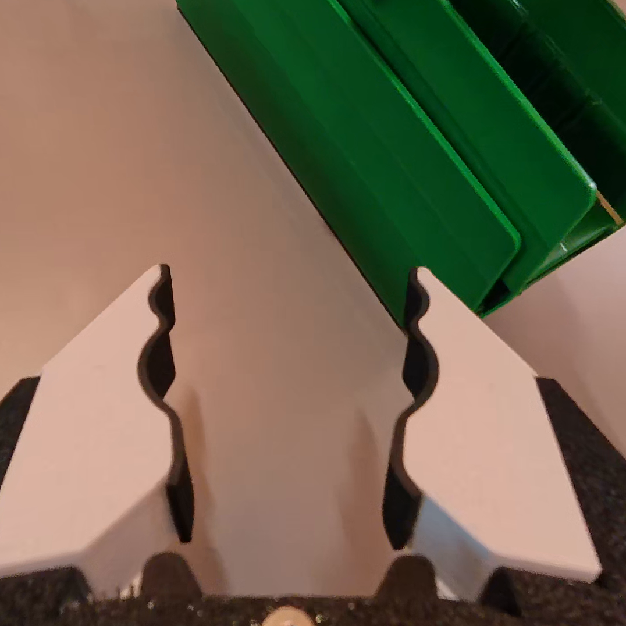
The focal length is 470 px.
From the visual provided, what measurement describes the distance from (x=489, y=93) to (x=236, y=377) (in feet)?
0.517

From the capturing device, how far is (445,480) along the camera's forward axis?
72 mm

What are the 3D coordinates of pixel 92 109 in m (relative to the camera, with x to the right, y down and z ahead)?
(-0.126, -0.115, 0.261)

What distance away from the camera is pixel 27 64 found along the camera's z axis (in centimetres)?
25.9

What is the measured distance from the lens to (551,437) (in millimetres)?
81

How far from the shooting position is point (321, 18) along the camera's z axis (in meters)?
0.207

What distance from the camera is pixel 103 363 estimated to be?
0.304 feet

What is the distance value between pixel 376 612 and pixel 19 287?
0.217 m

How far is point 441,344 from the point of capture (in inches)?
4.01

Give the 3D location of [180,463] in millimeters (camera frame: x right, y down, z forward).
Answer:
(-21, 24, 72)

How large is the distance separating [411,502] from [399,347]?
195 mm

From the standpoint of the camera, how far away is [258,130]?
0.295m

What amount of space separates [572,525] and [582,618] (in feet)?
0.043

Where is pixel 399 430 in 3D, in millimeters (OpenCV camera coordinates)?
(15, 20, 81)

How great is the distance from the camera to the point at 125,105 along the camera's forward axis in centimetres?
27.0

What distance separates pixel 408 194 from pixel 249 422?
128 mm

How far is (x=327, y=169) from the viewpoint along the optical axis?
0.836 ft
